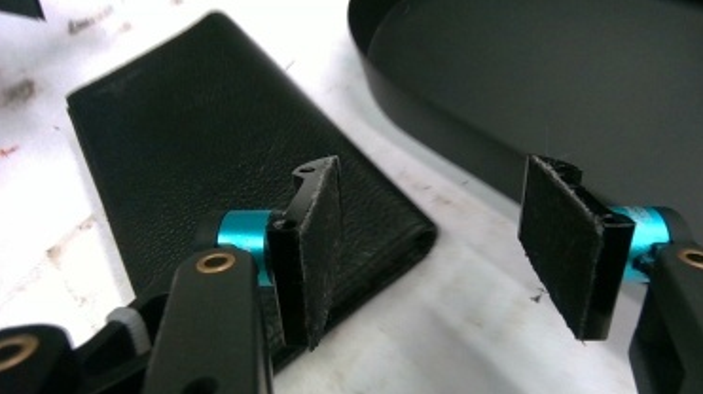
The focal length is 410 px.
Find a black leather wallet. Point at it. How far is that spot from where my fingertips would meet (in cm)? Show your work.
Where the fingertips would meet: at (432, 235), depth ~ 11.2 cm
Black leather wallet: at (198, 124), depth ~ 18.2 cm
Ahead = object depth - fingertip depth = 18.2 - 11.2 = 7.0 cm
Right of the fingertips ~ -9.8 cm
Down from the fingertips ~ -4.5 cm
Distance = sqrt(ahead**2 + right**2 + down**2) = sqrt(7.0**2 + (-9.8)**2 + (-4.5)**2) = 12.9 cm
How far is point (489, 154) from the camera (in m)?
0.137
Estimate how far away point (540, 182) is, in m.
0.098
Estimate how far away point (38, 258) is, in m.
0.177
